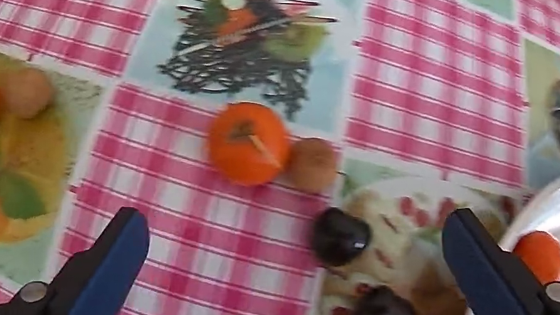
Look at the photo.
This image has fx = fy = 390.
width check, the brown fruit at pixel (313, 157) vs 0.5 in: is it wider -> yep
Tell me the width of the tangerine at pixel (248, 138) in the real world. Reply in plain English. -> My estimate is 1.4 in.
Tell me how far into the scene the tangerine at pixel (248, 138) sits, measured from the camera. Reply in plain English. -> About 6.3 in.
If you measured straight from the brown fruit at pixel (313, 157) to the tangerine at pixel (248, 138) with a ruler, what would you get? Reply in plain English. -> Somewhere around 1.3 in.
